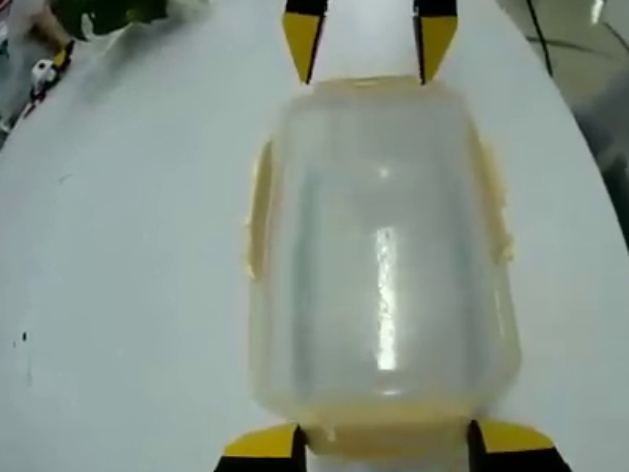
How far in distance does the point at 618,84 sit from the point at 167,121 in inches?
17.93

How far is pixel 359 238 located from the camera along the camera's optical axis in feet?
0.684

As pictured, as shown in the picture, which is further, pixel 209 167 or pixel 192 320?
pixel 209 167

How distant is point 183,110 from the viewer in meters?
0.339

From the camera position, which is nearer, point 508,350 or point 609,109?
point 508,350

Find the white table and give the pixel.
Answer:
(110, 301)

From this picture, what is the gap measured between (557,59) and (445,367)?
2.157 metres

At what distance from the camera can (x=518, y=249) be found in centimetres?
19.3

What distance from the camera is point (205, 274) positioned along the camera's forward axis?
0.236m

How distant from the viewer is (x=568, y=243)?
186mm

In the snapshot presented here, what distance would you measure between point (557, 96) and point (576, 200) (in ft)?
0.432

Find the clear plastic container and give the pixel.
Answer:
(381, 261)

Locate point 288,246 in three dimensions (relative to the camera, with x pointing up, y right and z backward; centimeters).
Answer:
(-0.6, -1.7, -21.9)

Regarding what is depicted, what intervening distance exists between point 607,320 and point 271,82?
366 mm

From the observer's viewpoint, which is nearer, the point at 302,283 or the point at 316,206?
the point at 302,283

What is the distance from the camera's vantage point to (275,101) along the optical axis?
306mm

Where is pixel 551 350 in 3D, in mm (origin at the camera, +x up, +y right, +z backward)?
(-69, 144, -159)

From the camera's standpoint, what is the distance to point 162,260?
252 mm

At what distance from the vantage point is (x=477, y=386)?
0.524 feet
